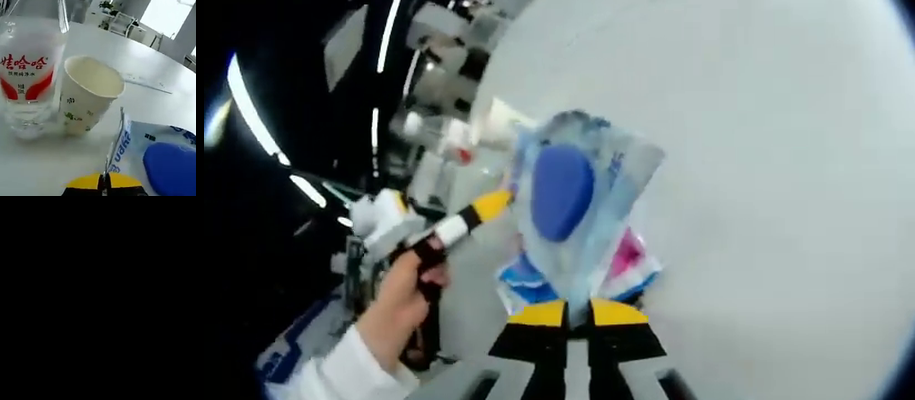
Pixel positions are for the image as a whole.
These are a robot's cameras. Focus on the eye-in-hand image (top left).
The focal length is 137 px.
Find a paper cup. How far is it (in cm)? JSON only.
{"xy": [86, 93], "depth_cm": 11.4}
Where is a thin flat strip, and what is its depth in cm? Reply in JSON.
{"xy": [148, 82], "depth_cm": 38.4}
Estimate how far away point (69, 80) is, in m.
0.116
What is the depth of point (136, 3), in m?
3.606
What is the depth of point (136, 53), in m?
0.587
